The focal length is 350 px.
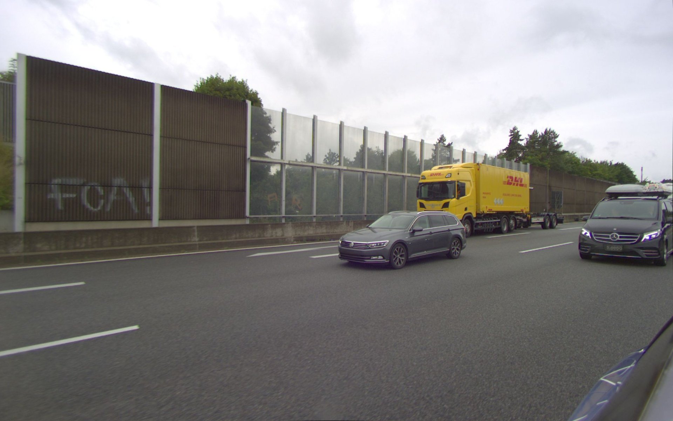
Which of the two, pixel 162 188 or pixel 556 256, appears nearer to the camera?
pixel 556 256

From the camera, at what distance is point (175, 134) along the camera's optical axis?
14.2m

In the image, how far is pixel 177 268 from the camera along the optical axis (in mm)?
8881

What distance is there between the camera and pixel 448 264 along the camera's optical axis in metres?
9.42

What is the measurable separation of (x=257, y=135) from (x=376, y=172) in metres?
7.77

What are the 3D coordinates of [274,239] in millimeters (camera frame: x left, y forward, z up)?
(2543, 15412, -1389)

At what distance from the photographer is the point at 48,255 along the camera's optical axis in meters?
10.4

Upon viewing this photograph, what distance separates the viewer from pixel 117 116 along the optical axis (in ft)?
42.2

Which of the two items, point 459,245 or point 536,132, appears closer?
point 459,245

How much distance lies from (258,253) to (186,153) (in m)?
5.67

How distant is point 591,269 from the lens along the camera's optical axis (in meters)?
8.31

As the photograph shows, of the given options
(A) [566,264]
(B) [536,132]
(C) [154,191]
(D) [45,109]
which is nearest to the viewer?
(A) [566,264]

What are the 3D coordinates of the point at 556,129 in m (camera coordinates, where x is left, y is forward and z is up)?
(-49.97, 77.47, 16.35)

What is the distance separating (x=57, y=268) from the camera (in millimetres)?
9359

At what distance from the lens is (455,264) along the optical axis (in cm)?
932

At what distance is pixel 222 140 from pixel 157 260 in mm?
6648

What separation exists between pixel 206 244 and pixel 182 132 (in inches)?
183

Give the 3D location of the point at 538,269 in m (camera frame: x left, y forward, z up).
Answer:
(-5.03, 8.46, -1.47)

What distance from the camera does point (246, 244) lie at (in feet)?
47.6

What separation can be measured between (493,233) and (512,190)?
3.72 metres

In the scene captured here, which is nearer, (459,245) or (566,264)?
(566,264)

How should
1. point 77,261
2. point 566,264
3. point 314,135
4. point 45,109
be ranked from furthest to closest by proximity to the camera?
point 314,135 > point 45,109 > point 77,261 > point 566,264

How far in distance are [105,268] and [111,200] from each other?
15.1ft
